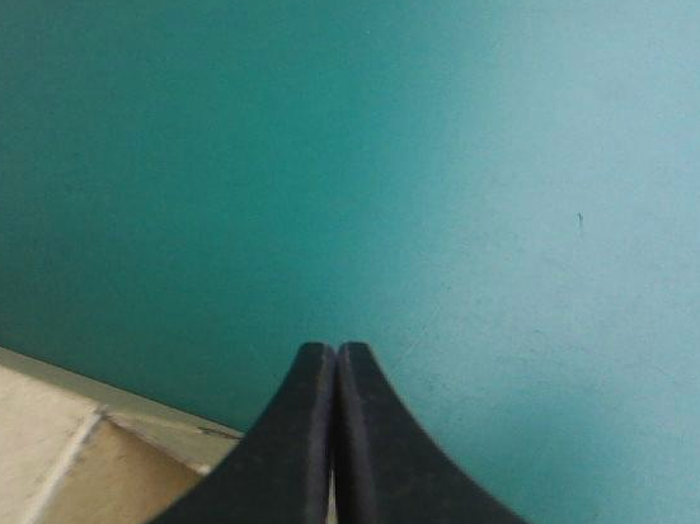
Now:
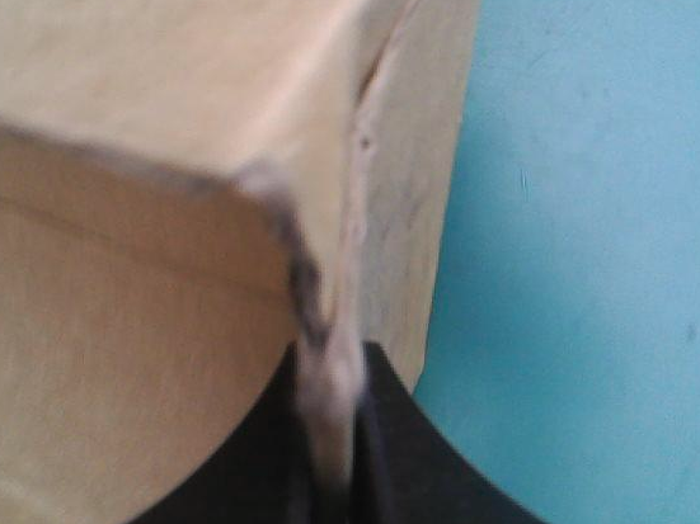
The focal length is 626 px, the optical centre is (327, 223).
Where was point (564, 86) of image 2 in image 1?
[417, 380]
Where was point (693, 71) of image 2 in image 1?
[496, 367]
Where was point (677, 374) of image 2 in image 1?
out of view
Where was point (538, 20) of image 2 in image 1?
[395, 334]
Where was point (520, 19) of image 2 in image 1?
[383, 333]
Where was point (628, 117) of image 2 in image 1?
[460, 401]
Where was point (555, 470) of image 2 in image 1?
out of view
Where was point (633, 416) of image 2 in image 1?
out of view
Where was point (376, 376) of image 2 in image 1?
on the gripper
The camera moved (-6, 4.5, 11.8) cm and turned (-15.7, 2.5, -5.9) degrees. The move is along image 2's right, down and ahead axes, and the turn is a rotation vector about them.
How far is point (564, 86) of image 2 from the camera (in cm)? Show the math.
Same point in image 1: (417, 380)
Lens distortion: small
Without the rotation = (417, 380) rotated by (15.7, -2.5, 5.9) degrees = (379, 212)
Shift in x = 379 - 564 = -185 px
Pixels from centre = 379 - 327 = 52 px
Depth = (focal length · move right - pixels from centre · move ahead) / shift = (626 · (-6) - 52 · 11.8) / (-185) = (-3756 - 613.6) / (-185) = -4369.6 / (-185) = 23.6 cm
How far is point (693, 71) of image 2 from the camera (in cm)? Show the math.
Same point in image 1: (496, 367)
Lens distortion: small
Without the rotation = (496, 367) rotated by (15.7, -2.5, 5.9) degrees = (456, 207)
Shift in x = 456 - 693 = -237 px
Pixels from centre = 456 - 327 = 129 px
Depth = (focal length · move right - pixels from centre · move ahead) / shift = (626 · (-6) - 129 · 11.8) / (-237) = (-3756 - 1522.2) / (-237) = -5278.2 / (-237) = 22.3 cm
